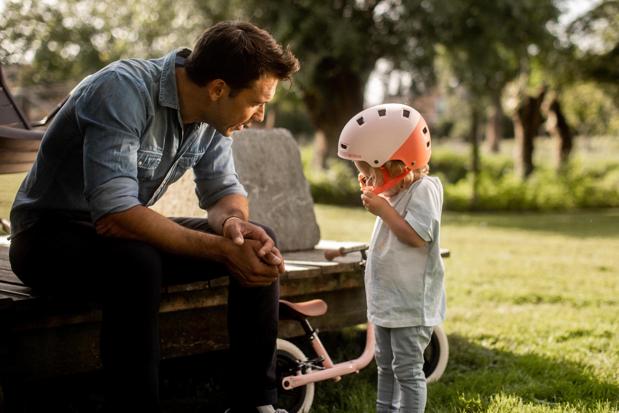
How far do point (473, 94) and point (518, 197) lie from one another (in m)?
3.32

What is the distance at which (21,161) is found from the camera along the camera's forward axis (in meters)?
3.57

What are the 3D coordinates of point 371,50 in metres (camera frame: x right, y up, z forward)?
(1.33, 3.35, 11.46)

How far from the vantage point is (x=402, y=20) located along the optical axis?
1109 centimetres

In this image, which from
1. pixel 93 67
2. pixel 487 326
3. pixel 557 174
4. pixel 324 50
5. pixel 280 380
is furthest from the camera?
pixel 93 67

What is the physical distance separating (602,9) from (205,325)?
53.8ft

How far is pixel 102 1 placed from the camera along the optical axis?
16.0 metres

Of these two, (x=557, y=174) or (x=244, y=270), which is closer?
(x=244, y=270)

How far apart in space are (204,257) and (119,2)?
1457cm

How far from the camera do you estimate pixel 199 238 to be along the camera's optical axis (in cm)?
192

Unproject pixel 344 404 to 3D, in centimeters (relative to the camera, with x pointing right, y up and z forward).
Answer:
(18, -98, 265)

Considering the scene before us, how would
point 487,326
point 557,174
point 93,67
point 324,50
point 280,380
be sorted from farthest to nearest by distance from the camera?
point 93,67 > point 557,174 > point 324,50 > point 487,326 > point 280,380

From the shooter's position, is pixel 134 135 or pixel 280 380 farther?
pixel 280 380

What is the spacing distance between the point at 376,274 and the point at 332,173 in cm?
1119

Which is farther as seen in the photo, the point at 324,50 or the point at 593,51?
the point at 593,51

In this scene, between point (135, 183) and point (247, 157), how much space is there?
1686mm

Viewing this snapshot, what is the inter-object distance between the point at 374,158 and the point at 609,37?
1650 centimetres

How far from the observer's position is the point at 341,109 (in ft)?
41.8

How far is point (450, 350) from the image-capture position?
337cm

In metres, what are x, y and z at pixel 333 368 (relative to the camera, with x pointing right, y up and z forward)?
(0.11, -0.77, 2.54)

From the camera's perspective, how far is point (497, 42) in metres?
11.0

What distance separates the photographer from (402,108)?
7.59ft

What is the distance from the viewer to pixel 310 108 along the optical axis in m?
13.4
